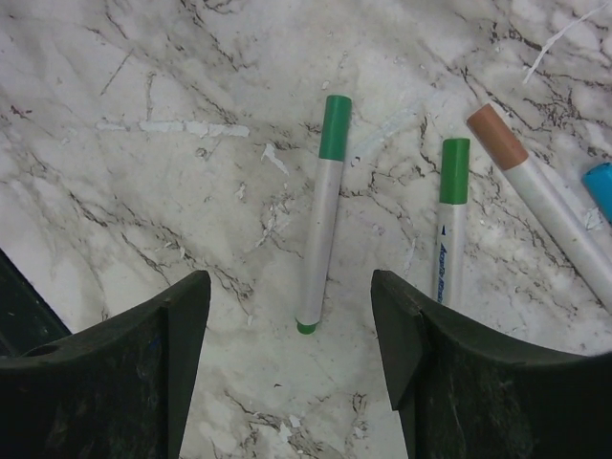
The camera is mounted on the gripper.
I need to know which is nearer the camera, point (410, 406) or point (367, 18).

point (410, 406)

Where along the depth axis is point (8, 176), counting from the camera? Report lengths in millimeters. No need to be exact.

228

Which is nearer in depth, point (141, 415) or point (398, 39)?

point (141, 415)

